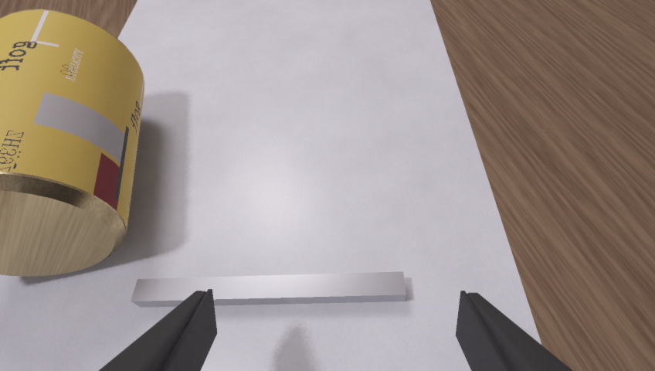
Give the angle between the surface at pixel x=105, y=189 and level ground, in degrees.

78

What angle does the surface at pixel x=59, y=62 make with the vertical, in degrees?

52

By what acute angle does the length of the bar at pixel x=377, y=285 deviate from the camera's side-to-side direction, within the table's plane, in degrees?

0

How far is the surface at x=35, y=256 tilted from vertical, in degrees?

0

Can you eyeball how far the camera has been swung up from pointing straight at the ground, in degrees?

35

